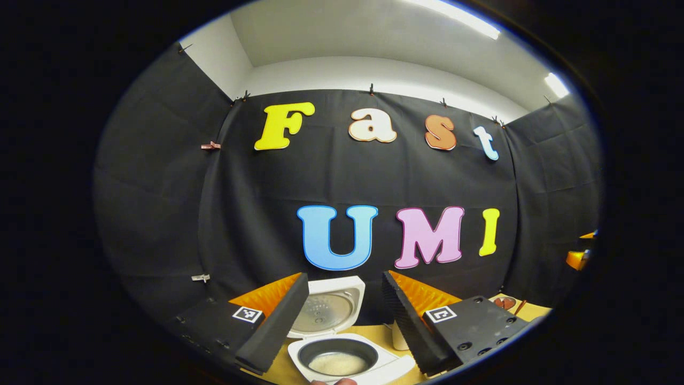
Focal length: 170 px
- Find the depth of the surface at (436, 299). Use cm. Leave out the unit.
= 7.8
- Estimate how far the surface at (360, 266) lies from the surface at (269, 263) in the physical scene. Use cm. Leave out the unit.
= 38.8
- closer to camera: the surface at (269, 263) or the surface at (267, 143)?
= surface at (269, 263)
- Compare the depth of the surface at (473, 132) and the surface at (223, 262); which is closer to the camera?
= surface at (223, 262)
